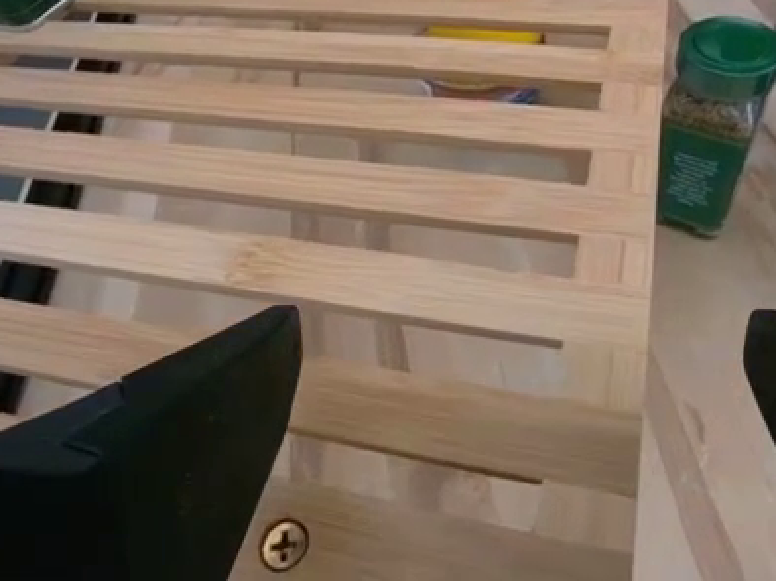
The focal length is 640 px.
<question>If I want the jaws centered on the jar located at (731, 50) vertically in the wrist view, how far up or down do I go, in centimetres?</question>
<answer>up by 3.6cm</answer>
<question>Camera distance of the jar located at (731, 50), in centimetres?</question>
<answer>~27.6cm</answer>
<question>Measure the sideways offset of the jar located at (731, 50) from the jaws. Give it in centimetres.</question>
<answer>right by 11.2cm</answer>
